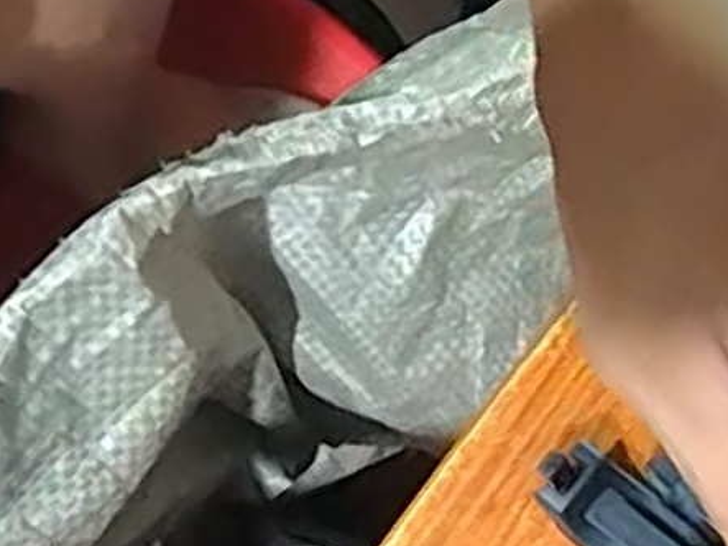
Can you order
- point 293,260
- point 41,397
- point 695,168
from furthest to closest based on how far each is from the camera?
point 293,260
point 41,397
point 695,168

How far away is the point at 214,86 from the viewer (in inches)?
18.50

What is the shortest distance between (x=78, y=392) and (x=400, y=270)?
10.9 centimetres

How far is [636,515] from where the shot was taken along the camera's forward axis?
23.4 cm

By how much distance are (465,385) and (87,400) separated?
13.7cm

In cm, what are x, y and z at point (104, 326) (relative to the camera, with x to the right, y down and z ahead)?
(-6.4, 1.3, 30.4)

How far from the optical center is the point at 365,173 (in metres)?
0.352

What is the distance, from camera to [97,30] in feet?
0.996

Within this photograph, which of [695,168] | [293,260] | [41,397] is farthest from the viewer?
[293,260]

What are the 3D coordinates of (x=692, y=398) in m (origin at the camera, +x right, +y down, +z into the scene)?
(0.046, 0.018, 0.163)

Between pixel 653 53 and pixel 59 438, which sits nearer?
pixel 653 53

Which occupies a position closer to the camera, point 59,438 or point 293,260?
point 59,438

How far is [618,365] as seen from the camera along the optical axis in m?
0.166

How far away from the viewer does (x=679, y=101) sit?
155 mm

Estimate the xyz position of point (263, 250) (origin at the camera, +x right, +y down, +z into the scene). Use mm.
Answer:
(-30, -7, 372)

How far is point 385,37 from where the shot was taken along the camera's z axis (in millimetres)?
497

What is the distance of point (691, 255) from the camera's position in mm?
155

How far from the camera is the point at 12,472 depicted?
1.017 feet

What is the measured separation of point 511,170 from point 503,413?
122 millimetres

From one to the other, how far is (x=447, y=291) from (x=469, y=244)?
17mm

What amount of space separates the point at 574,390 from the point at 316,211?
132 mm

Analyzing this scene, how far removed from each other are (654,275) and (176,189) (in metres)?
0.157
